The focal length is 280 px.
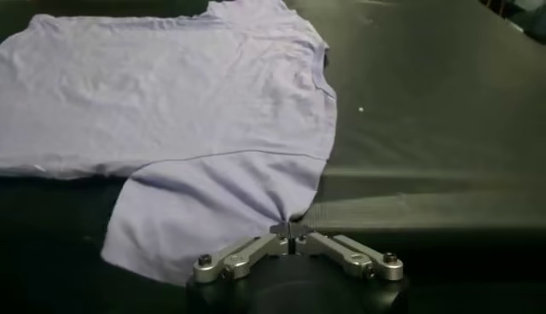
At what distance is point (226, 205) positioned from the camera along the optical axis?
0.254 metres

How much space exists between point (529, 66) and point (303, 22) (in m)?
0.353

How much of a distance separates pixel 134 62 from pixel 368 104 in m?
0.339

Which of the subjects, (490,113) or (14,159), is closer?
(14,159)

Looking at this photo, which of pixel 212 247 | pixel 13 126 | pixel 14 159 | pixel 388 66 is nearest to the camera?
pixel 212 247

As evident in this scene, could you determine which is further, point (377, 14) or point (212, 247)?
point (377, 14)

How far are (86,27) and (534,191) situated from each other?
664 millimetres

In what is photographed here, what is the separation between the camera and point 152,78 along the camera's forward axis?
1.261ft

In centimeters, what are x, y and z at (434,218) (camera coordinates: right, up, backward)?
(14.2, -5.1, -24.8)

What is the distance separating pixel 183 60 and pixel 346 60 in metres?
0.247

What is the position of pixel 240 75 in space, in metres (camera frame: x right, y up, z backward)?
(-0.048, 0.120, -0.391)

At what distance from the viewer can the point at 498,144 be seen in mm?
308

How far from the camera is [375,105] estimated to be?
0.358 metres

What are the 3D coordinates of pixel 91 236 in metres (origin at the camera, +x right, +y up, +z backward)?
(-0.159, -0.065, -0.241)

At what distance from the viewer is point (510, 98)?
36.3cm

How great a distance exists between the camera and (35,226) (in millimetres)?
247

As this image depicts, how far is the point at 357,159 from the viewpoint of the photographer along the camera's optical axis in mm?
297

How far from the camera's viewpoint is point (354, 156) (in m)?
0.299

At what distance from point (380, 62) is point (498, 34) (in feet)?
0.805

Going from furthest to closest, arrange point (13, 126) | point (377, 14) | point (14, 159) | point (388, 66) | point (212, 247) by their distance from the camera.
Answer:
point (377, 14) > point (388, 66) > point (13, 126) > point (14, 159) > point (212, 247)

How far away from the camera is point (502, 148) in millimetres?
304

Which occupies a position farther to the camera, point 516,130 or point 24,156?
point 516,130

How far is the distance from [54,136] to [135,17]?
0.302 metres
